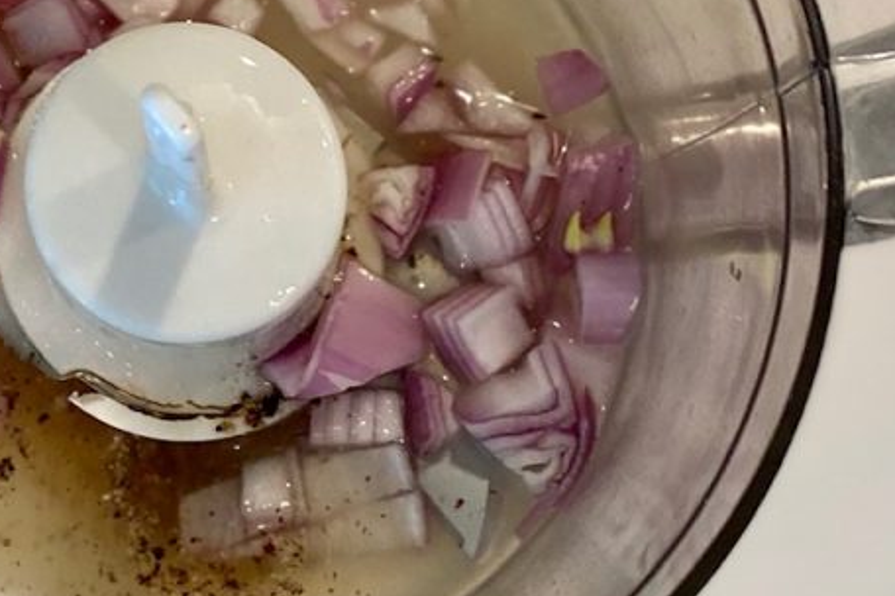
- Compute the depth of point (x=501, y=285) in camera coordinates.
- approx. 31.1 cm
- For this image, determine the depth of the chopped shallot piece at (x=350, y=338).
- approx. 30.5 cm
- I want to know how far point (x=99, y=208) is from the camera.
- approx. 29.3 cm
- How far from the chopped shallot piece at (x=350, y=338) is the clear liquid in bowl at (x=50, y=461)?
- approx. 3.9 cm
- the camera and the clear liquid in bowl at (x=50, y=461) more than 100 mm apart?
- yes
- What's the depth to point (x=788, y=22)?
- approx. 28.2 cm
